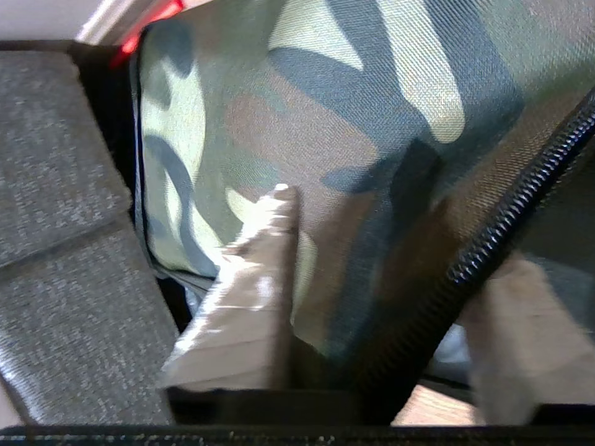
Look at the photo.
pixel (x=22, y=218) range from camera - 514 mm
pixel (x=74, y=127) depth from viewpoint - 556 mm
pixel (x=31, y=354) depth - 538 mm
